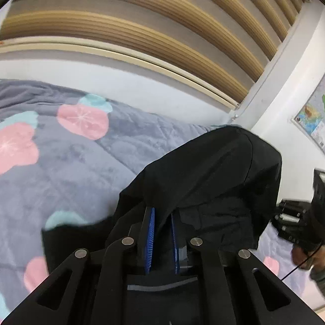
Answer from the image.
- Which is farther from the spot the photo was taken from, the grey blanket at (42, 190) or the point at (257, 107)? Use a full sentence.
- Between the grey blanket at (42, 190) and the point at (257, 107), the greater distance from the camera belongs to the point at (257, 107).
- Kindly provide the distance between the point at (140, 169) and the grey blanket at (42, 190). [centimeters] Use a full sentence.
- The distance separating the point at (140, 169) and the grey blanket at (42, 190) is roughly 30.2 centimeters.
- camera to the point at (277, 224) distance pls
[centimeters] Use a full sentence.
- The camera is separated from the point at (277, 224) by 18.0 centimeters.
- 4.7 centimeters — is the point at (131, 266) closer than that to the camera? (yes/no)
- no
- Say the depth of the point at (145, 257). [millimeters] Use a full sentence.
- Looking through the camera, the point at (145, 257) is about 64 millimeters away.
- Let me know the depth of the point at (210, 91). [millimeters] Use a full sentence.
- The range from the camera to the point at (210, 91) is 748 millimeters.
